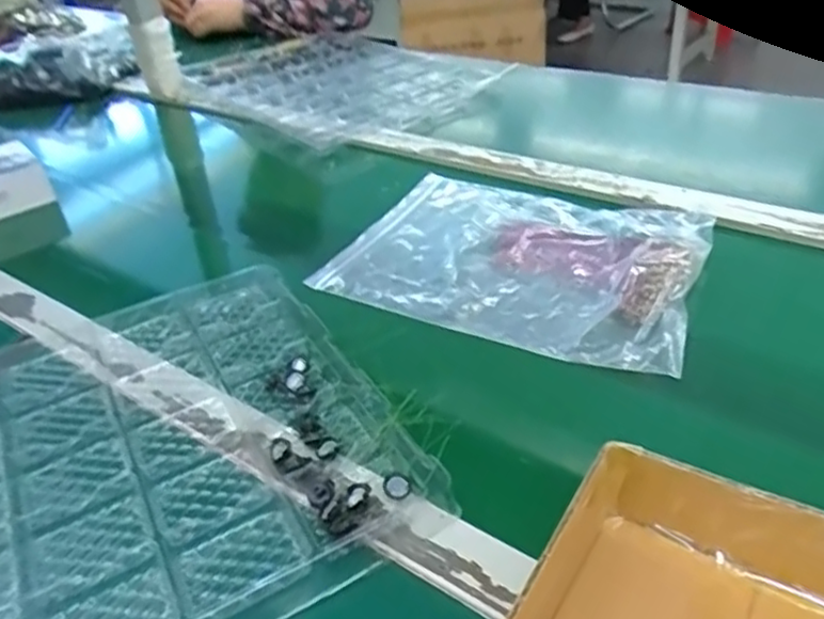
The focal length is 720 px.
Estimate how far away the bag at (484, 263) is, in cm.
62.4
